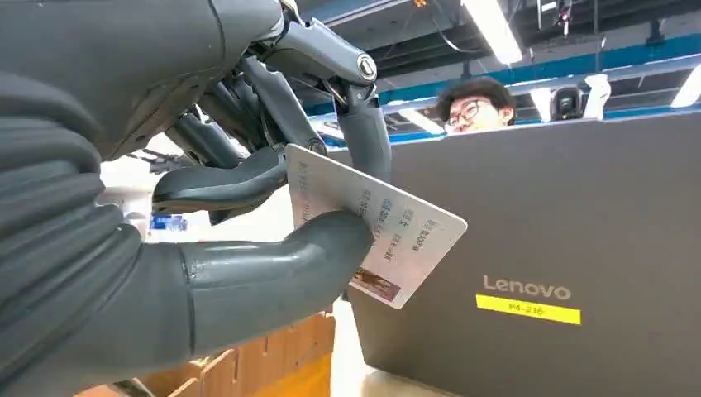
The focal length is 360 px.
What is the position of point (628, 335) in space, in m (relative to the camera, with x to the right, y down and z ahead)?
(0.164, 0.079, 0.215)

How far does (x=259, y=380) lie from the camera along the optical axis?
24.8 centimetres

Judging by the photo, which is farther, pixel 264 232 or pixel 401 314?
pixel 264 232

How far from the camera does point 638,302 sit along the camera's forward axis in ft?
0.676

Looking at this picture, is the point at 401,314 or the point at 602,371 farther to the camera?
the point at 401,314

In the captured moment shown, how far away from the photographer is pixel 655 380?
8.41 inches

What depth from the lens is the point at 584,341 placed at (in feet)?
0.757

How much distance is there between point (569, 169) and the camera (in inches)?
8.01

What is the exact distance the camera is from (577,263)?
218 millimetres

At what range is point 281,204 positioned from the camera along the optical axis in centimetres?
73.7

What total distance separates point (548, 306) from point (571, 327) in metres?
0.019

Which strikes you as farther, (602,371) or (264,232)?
(264,232)

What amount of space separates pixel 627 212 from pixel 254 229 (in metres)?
0.606

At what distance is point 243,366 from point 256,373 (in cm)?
1.5

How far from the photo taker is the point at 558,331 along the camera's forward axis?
0.785ft

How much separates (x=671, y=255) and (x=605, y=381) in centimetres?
9.8

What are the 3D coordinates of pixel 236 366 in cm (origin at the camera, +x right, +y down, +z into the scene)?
(-8.0, 10.5, 23.0)
